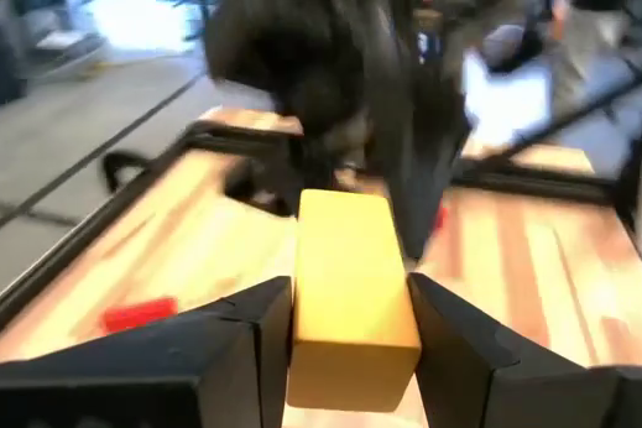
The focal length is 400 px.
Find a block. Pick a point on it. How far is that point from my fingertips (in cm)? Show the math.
Where the fingertips would meet: at (345, 296), depth ≈ 11.0 cm
Block: at (355, 356), depth ≈ 9.0 cm
Ahead = object depth − fingertip depth = 9.0 − 11.0 = -2.0 cm
Right of the fingertips ≈ 0.0 cm
Down from the fingertips ≈ 1.0 cm
Distance = √(ahead² + right² + down²) = √((-2.0)² + 0.0² + 1.0²) = 2.2 cm
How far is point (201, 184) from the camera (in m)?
0.66
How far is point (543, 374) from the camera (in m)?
0.06
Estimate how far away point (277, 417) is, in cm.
8.4
